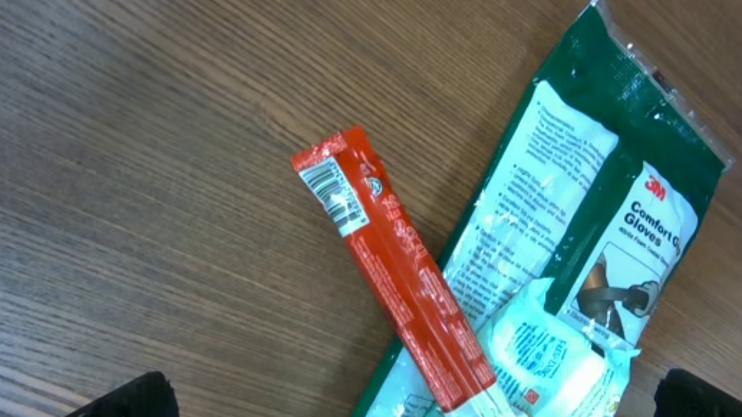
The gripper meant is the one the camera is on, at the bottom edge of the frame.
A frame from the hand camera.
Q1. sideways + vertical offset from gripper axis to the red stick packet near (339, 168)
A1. Left by 1.3 inches / up by 0.5 inches.

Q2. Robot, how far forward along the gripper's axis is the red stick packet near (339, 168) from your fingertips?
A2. 4.4 inches.

